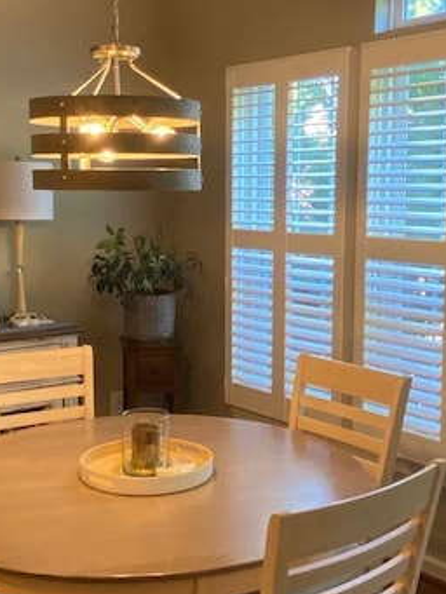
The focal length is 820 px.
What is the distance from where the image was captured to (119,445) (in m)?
2.35

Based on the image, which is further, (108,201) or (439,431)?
(108,201)

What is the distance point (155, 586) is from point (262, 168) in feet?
8.37

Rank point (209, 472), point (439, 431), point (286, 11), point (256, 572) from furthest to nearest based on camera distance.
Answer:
1. point (286, 11)
2. point (439, 431)
3. point (209, 472)
4. point (256, 572)

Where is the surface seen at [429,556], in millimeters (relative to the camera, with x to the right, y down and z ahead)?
(828, 1039, 3299)

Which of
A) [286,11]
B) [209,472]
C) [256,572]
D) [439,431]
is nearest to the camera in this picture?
[256,572]

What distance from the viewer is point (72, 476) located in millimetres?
2124

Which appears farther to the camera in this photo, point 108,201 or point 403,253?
point 108,201

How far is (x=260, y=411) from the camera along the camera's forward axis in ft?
13.1

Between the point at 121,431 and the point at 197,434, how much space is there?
23 cm

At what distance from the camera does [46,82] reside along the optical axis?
4.03 meters

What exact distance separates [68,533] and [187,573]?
0.31m

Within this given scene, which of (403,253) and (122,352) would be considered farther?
(122,352)

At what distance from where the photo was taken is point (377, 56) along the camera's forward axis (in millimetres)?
3266

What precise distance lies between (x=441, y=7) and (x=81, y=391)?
2021mm

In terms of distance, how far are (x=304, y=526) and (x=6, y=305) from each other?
2.85 m

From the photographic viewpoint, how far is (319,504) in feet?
6.41

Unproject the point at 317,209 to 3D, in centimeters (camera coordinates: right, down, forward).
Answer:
(42, -38, 357)

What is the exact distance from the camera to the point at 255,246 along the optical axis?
3919mm

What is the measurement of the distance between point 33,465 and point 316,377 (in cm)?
98

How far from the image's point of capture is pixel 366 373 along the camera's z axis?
253 centimetres

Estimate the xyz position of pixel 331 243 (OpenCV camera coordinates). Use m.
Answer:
(0.47, -0.23, 3.52)

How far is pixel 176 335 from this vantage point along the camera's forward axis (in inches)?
178
